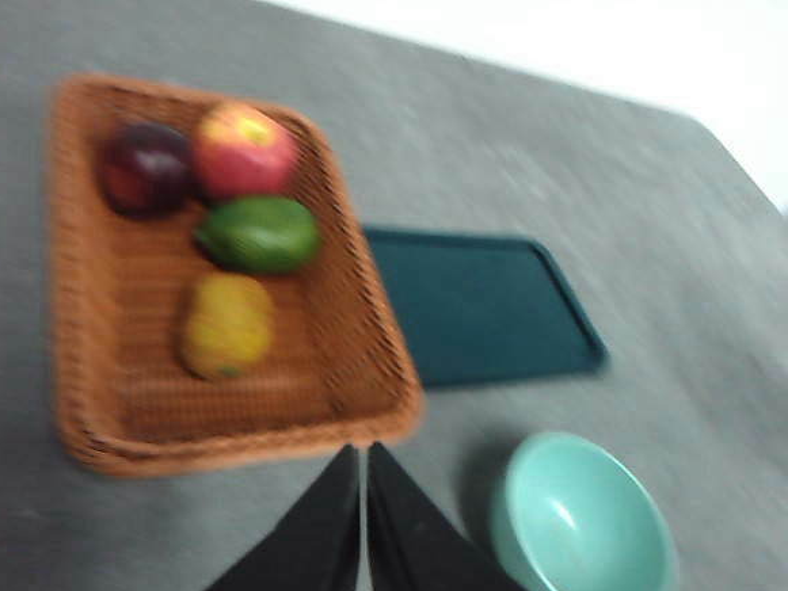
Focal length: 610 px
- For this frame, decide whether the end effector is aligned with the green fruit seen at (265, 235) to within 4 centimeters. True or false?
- False
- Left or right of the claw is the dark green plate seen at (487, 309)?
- That's right.
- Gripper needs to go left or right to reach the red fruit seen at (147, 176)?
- Left, as far as I can tell.
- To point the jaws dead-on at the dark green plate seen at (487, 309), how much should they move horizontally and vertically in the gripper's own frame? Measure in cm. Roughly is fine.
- It's 11 centimeters to the right and 12 centimeters down in the gripper's frame.
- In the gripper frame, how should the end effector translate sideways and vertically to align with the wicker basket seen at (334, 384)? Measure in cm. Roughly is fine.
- The alignment correction needed for the wicker basket seen at (334, 384) in the tool frame is 2 centimeters to the left and 12 centimeters down.
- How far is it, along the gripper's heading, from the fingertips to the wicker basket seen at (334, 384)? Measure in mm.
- Around 263 millimeters forward.
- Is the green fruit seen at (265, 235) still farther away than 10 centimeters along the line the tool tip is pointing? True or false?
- True
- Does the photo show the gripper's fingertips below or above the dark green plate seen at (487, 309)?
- The gripper's fingertips appear below the dark green plate seen at (487, 309) in the photo.
